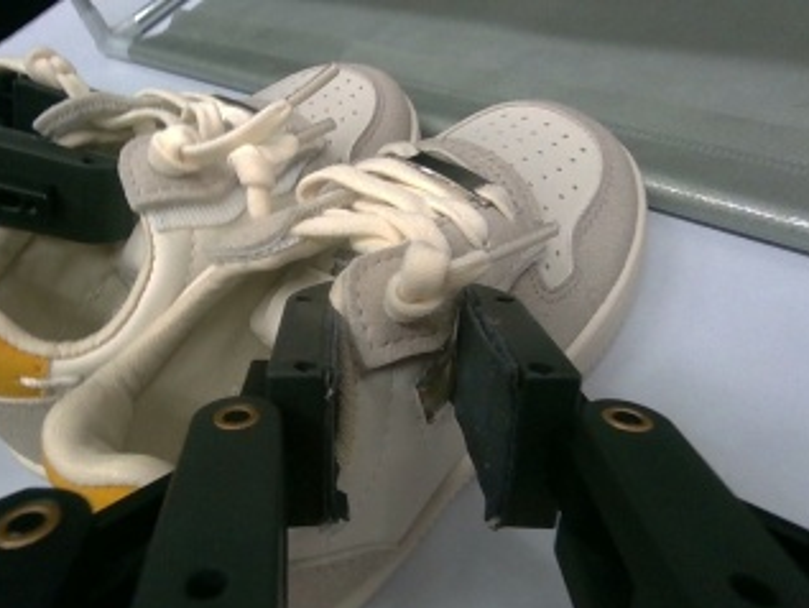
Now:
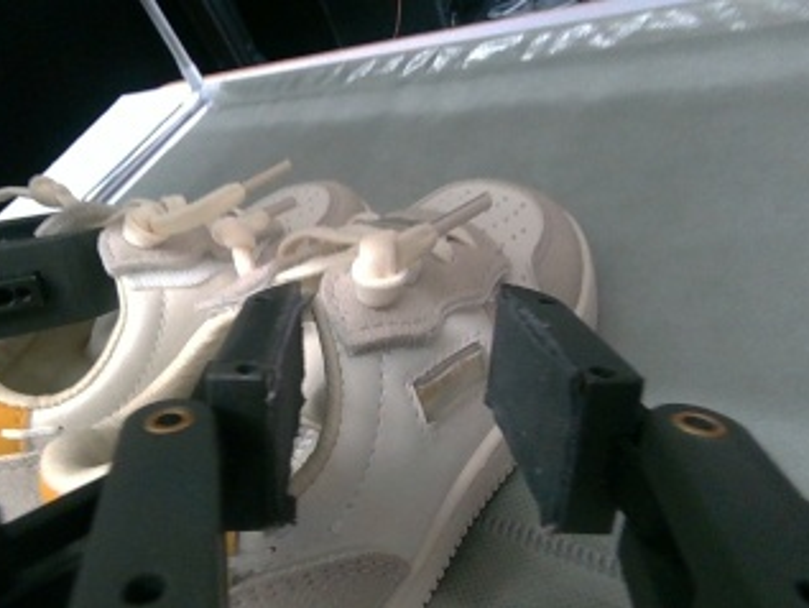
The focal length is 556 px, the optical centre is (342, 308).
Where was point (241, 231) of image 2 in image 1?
moved
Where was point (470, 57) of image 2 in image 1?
out of view
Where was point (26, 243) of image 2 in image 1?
moved
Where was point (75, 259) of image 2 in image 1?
moved
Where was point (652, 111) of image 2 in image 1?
out of view
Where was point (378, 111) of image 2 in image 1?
out of view
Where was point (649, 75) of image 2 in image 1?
out of view
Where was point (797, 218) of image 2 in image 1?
out of view
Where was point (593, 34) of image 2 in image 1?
out of view
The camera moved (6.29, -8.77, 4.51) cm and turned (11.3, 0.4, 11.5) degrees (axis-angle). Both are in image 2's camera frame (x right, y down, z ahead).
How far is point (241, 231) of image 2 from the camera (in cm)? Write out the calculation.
In image 1: it moved, so can't triangulate
Depth by eye ≈ 12.7 cm
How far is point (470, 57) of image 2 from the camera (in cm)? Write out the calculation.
In image 1: out of view, so can't triangulate
Depth by eye ≈ 28.9 cm
